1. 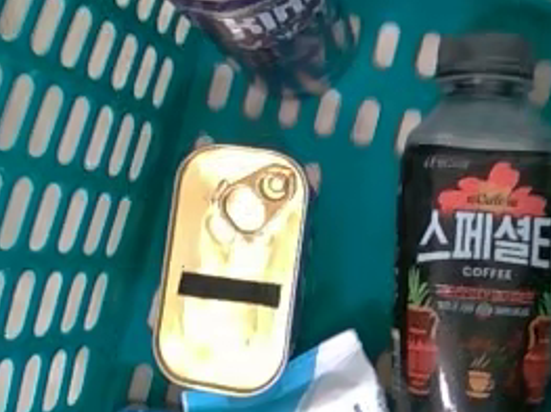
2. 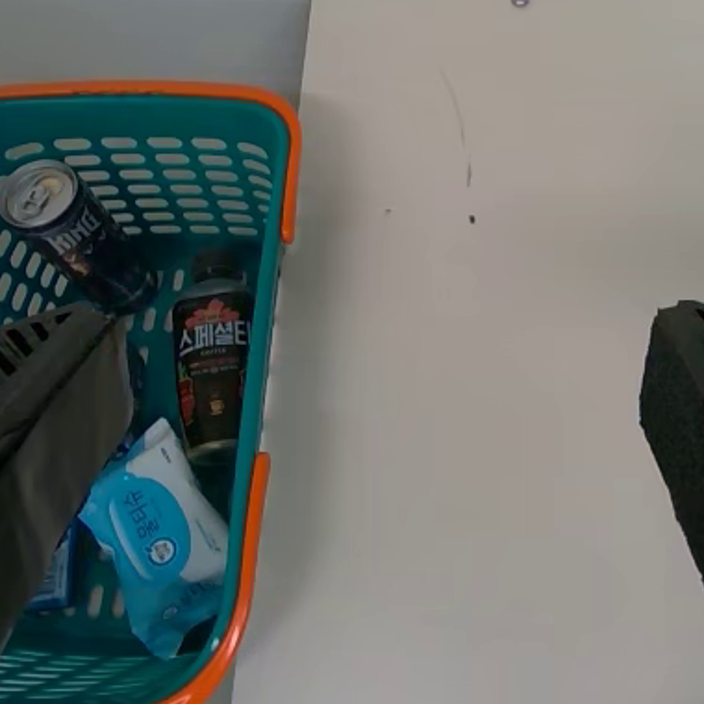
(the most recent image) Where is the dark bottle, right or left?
left
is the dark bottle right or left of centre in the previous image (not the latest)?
right
